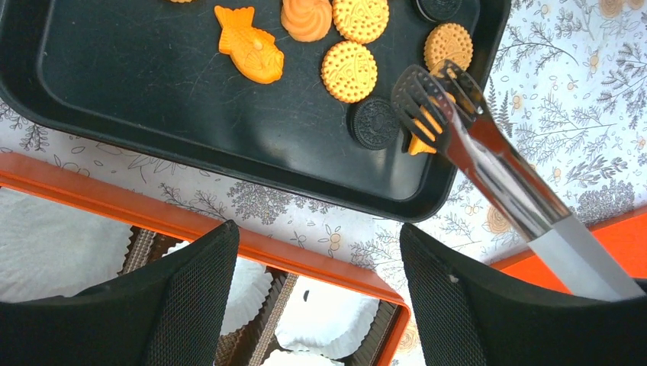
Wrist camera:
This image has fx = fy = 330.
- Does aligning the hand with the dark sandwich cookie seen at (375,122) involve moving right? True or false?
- true
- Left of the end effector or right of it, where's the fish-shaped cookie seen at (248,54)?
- left
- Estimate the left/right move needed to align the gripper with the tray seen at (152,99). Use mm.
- left 123 millimetres
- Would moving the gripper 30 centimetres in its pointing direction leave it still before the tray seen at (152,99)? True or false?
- false
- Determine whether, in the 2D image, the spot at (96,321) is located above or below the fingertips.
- below
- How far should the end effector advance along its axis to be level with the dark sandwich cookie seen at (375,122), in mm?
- 148 millimetres
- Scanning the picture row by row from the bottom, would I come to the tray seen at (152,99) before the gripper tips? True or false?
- false
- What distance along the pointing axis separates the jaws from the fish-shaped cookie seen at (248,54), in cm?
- 14.1 centimetres
